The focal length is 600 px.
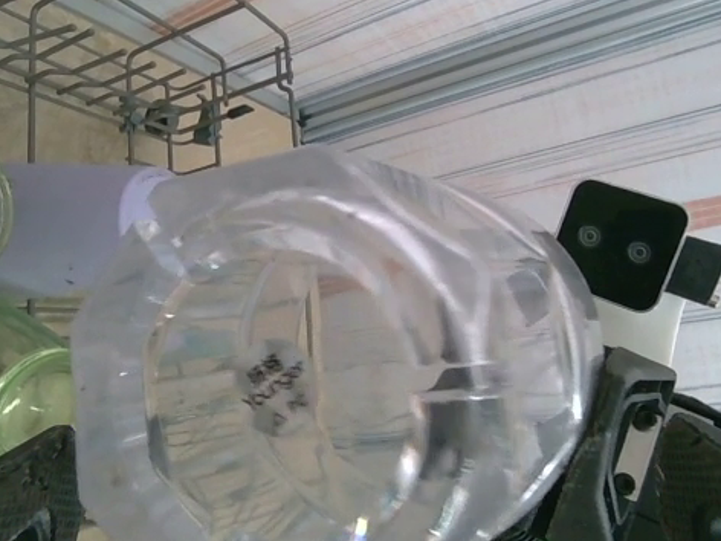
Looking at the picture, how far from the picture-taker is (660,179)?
0.70 m

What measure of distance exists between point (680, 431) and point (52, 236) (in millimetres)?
308

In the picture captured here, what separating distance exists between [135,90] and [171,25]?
146 mm

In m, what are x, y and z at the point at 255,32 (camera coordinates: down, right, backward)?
(-0.272, -0.120, -0.668)

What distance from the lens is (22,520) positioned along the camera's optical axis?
81 millimetres

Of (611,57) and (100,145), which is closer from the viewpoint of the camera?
(100,145)

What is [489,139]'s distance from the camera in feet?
2.59

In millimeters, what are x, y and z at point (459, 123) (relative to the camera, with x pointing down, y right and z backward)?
(-202, 135, -808)

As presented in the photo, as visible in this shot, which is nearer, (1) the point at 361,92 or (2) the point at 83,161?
(2) the point at 83,161

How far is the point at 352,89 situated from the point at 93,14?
38.1cm

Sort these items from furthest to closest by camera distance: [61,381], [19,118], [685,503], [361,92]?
1. [361,92]
2. [19,118]
3. [61,381]
4. [685,503]

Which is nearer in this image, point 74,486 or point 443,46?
point 74,486

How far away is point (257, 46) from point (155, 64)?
15.5 cm

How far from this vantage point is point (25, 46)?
1.502ft

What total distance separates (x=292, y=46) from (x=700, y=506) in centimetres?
70.9

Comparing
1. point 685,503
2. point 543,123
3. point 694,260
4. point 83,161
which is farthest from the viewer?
point 543,123

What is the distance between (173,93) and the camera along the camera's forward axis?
618 mm

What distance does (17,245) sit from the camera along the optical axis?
0.32 m

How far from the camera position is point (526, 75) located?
2.517ft

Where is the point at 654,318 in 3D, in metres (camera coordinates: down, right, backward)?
(0.018, 0.110, -0.223)

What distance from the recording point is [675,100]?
2.277 feet

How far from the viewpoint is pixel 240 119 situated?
0.71m

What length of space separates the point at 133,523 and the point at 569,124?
755 millimetres
